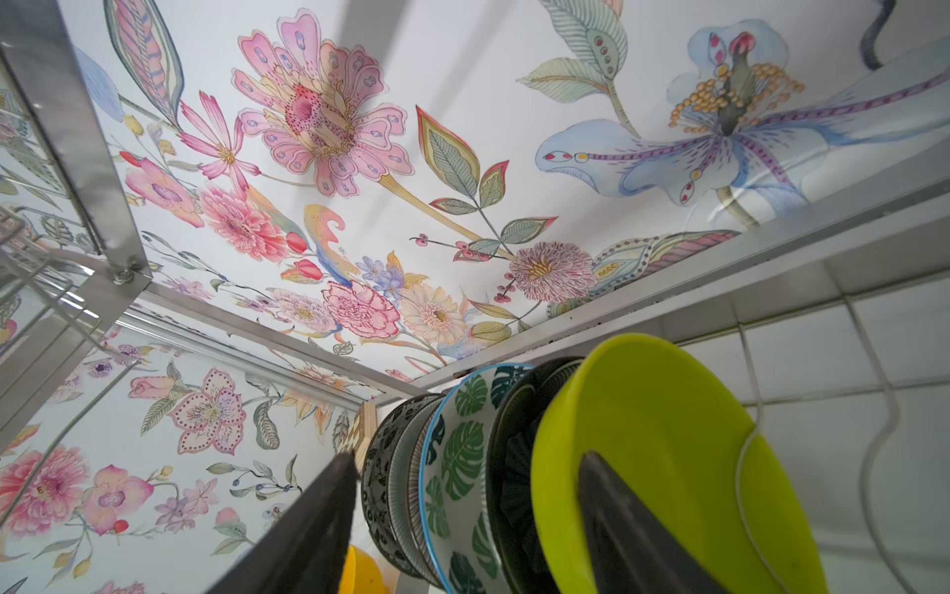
If the hand sits mid-frame, which side of it, left or right, has less room to spare because of the dish rack seen at [832, 256]?
Right

Suppose a half-photo thumbnail must include the part of the lime green bowl seen at [674, 425]. Which half, left or right, should it show?
Right

